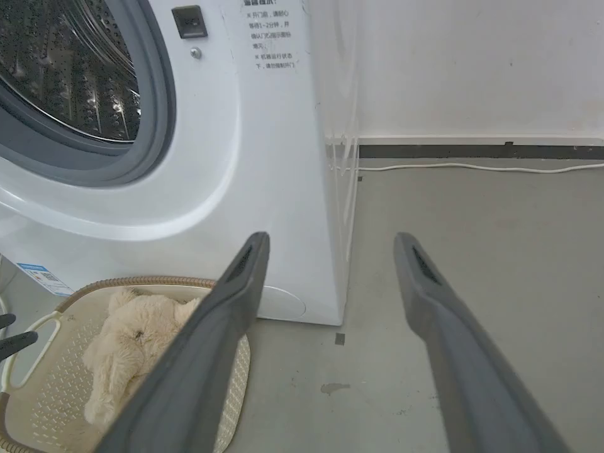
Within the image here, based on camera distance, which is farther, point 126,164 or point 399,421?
point 399,421

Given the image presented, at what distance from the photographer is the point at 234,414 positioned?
45.0cm

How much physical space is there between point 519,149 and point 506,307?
1.508 feet

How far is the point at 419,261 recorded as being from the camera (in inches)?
3.67

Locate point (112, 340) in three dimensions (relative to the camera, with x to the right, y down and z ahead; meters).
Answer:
(-0.244, 0.147, 0.408)

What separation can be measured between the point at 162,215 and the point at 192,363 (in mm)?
388

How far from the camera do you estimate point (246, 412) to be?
48.2cm

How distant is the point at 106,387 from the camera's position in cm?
38.1

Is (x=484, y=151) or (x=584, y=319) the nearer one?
(x=584, y=319)

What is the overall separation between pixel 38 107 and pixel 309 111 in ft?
1.403

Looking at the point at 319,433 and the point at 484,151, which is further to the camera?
the point at 484,151

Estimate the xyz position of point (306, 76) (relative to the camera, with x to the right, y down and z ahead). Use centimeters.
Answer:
(0.3, -11.2, 22.7)

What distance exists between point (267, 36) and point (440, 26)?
59.2 centimetres

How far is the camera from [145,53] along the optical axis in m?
0.260

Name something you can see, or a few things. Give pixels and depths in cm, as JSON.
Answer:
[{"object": "scuffed grey concrete floor", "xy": [520, 251], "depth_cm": 60.2}, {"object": "large white front-loading washing machine", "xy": [250, 158], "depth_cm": 29.4}, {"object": "plain white wall", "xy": [489, 63], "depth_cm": 64.3}]

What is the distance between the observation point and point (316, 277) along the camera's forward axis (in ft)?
1.376

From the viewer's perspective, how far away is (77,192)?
1.380ft

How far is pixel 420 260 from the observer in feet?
0.306
